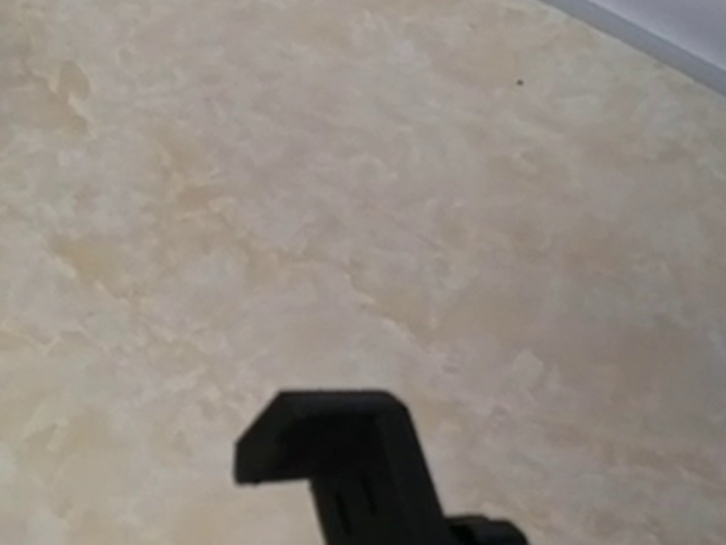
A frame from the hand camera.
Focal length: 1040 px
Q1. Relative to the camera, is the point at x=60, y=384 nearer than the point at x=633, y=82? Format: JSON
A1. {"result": true}

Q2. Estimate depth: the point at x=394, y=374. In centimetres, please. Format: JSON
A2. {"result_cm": 43.1}

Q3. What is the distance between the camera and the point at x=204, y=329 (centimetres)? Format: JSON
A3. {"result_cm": 43.6}

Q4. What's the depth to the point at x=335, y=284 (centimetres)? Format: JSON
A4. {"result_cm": 45.2}

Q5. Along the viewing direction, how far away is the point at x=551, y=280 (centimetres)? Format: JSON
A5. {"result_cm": 46.0}

